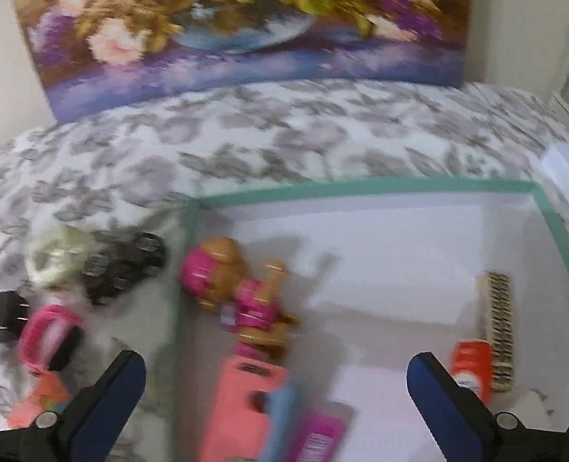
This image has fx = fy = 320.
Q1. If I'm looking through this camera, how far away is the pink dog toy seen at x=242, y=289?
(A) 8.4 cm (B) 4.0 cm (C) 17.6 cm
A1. C

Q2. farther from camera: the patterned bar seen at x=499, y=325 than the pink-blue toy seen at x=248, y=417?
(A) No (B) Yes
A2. B

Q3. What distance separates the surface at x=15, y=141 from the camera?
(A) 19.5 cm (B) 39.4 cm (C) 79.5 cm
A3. B

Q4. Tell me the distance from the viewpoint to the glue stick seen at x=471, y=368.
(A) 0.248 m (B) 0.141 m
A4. B

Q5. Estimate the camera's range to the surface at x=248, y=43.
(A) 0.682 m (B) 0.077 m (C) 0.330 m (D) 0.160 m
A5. C

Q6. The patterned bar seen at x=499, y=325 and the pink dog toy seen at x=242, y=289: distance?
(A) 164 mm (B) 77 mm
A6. A

